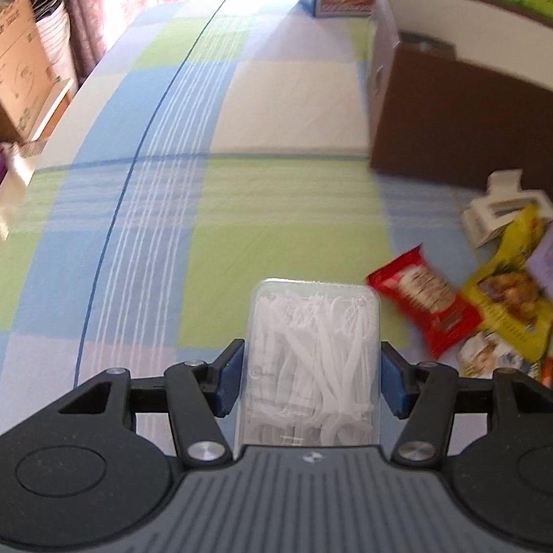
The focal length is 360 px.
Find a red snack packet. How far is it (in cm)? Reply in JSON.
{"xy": [409, 281], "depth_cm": 22.3}
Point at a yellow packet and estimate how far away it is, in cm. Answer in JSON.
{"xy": [513, 307], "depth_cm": 22.6}
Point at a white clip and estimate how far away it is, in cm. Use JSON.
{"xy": [486, 217], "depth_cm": 25.3}
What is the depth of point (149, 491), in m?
0.046
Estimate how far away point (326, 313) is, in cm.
14.2
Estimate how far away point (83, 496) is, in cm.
4.1
